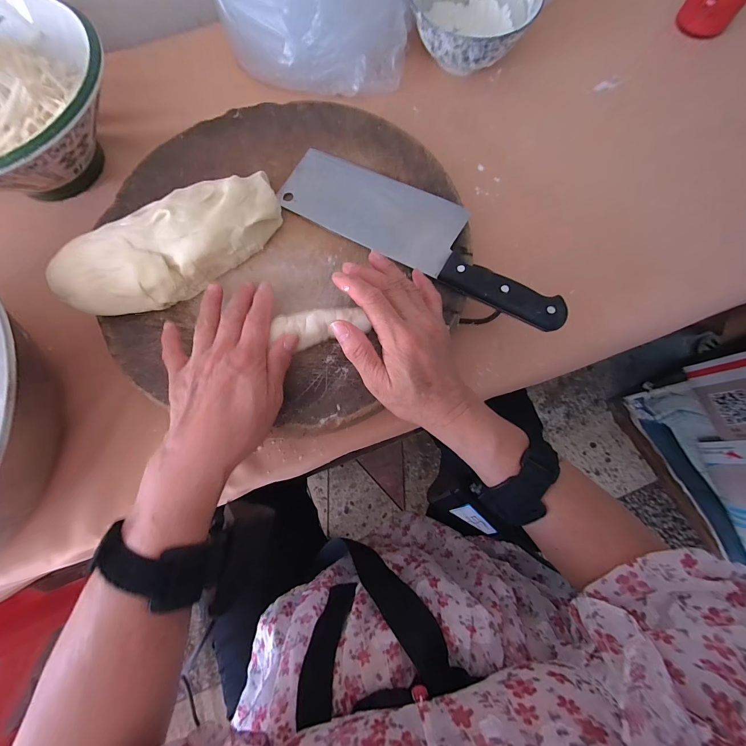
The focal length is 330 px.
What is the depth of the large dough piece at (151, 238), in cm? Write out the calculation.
Edges: (62, 300), (276, 199)
Real span ≈ 20.9 cm
Apparent span = √((276 - 62)² + (300 - 199)²) = 237 px
Depth = focal length · real span / apparent span = 330 · 20.9 / 237 = 29.1 cm
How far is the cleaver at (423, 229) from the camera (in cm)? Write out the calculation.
Edges: (289, 176), (567, 309)
Real span ≈ 28.9 cm
Apparent span = √((567 - 289)² + (309 - 176)²) = 308 px
Depth = focal length · real span / apparent span = 330 · 28.9 / 308 = 31.0 cm
